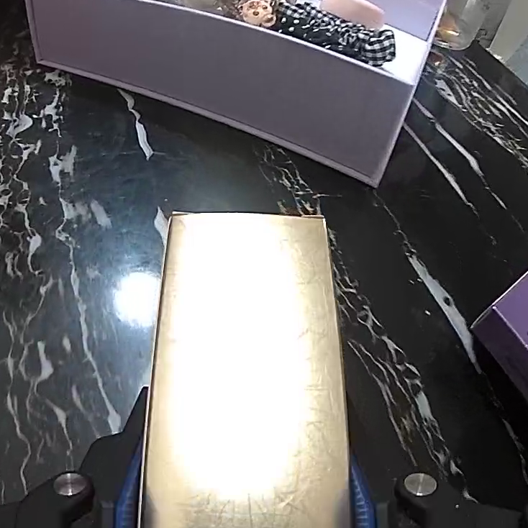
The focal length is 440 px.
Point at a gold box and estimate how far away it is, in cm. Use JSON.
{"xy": [243, 511], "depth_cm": 8.0}
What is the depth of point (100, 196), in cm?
18.3
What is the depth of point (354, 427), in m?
0.097
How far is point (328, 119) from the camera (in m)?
0.188
